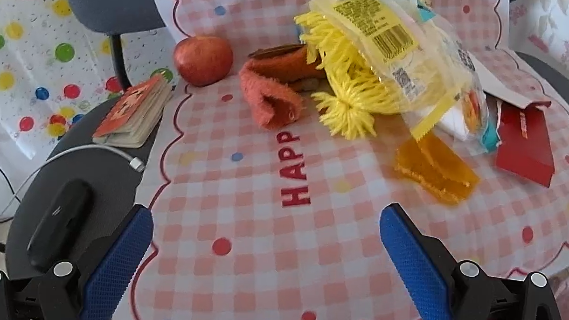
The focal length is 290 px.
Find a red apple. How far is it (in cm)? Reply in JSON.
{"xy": [203, 59], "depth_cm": 35.5}
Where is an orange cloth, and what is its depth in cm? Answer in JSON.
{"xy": [272, 99], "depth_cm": 25.7}
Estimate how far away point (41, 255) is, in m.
0.175
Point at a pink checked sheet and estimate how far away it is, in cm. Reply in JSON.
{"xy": [263, 253], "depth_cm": 19.3}
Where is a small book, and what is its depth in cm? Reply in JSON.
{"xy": [135, 113], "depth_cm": 30.5}
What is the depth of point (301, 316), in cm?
15.5
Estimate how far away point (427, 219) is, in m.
0.184
